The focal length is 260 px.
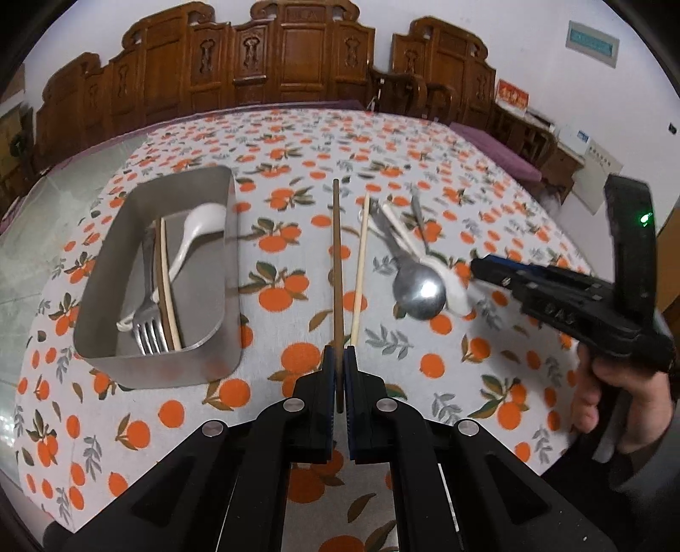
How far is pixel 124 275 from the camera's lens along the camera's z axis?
0.612 ft

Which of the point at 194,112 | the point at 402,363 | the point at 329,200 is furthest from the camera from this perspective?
the point at 194,112

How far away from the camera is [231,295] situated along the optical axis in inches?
6.51

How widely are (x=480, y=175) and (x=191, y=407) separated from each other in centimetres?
57.2

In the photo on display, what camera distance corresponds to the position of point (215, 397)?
152 mm

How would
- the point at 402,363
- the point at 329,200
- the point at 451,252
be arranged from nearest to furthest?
the point at 402,363, the point at 451,252, the point at 329,200

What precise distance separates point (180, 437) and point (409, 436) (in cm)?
15.2

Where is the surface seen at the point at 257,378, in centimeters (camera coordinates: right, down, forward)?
(-5.6, 6.1, 16.6)

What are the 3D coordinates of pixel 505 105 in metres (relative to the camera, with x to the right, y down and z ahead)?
(1.068, -1.182, 1.106)

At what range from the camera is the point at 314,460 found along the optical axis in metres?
0.067

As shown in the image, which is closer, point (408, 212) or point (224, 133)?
point (408, 212)

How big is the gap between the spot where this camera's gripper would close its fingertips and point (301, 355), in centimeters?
5.8

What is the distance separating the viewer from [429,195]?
34.0 centimetres

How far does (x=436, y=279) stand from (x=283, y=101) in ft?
4.045

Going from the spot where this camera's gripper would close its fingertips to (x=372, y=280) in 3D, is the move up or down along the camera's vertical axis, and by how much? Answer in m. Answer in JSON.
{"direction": "up", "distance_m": 0.042}

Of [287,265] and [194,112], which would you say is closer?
[287,265]

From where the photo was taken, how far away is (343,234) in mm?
263

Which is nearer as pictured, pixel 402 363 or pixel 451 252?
pixel 402 363

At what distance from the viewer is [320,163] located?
361mm

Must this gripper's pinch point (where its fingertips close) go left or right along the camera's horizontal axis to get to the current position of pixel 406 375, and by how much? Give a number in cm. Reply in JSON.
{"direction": "right", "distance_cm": 4.9}

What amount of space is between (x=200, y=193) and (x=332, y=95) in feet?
3.766

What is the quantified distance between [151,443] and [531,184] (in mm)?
1446

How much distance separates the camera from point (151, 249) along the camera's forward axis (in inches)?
8.60

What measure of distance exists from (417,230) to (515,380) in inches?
7.51

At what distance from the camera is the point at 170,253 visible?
0.220 m

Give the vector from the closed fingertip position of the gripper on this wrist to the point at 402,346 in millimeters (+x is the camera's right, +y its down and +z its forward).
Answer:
(49, 9, 63)

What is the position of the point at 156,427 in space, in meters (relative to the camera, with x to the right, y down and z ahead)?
(-0.127, 0.096, 0.129)
